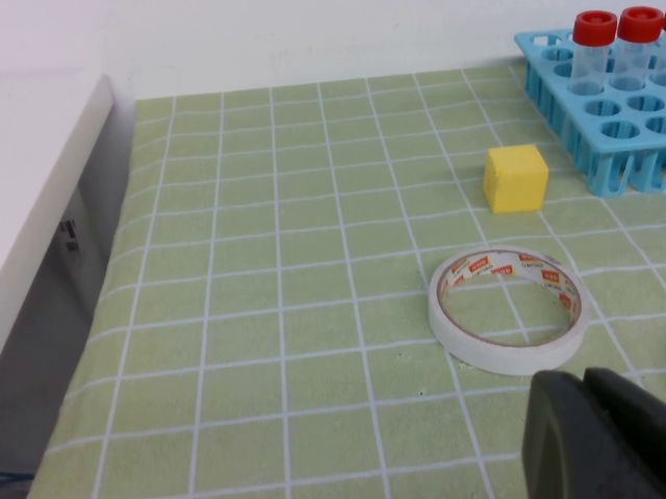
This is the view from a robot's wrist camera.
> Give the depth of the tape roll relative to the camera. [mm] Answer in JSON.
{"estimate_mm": 417}
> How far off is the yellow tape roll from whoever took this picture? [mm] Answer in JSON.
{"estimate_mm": null}
